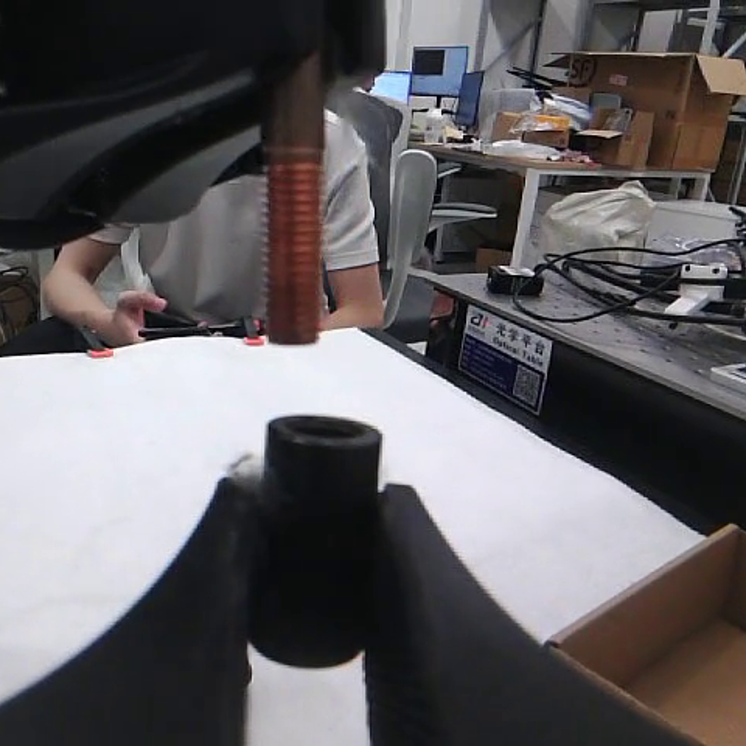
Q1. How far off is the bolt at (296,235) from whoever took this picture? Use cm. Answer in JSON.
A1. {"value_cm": 10.8}

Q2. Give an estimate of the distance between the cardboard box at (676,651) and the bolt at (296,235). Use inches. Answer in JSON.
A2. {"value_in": 12.8}

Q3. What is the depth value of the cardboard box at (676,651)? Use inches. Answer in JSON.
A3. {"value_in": 13.5}

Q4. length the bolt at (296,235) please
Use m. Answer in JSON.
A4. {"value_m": 0.039}

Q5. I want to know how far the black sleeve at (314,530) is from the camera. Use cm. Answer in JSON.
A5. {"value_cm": 10.7}

